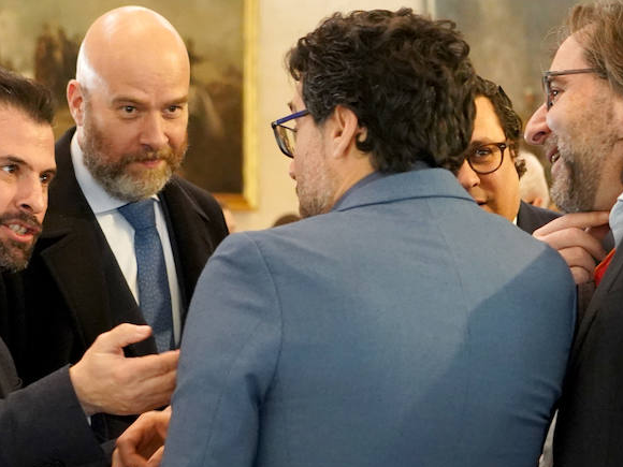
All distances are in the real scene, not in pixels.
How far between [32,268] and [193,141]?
5449 millimetres

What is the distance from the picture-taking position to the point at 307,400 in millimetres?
2184

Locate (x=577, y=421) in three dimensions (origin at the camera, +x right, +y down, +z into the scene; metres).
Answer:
(0.47, 0.33, 2.38)

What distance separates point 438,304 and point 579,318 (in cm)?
51

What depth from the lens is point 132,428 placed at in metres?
2.89

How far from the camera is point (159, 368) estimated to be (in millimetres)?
2576

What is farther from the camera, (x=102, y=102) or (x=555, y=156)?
(x=102, y=102)

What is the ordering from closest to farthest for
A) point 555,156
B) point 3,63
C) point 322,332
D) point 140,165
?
point 322,332 → point 555,156 → point 140,165 → point 3,63

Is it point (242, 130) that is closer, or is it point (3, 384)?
point (3, 384)

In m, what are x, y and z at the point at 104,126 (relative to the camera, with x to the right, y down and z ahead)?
(-0.59, -0.30, 3.91)

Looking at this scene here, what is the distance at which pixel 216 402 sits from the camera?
2161 millimetres

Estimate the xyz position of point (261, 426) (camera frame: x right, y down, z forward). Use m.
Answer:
(-0.08, 0.32, 2.23)

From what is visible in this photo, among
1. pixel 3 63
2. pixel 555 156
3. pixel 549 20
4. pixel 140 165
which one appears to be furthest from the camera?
pixel 549 20

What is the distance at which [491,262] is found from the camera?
2324 mm

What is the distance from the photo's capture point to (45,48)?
850 centimetres

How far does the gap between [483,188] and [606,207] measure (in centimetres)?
99

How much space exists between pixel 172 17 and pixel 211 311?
23.0ft

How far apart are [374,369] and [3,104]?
54.0 inches

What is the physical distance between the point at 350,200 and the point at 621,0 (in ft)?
2.56

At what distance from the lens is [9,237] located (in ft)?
10.0

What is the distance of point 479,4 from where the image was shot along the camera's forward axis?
1024 centimetres

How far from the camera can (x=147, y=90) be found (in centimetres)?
394

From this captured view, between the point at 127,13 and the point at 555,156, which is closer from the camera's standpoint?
the point at 555,156
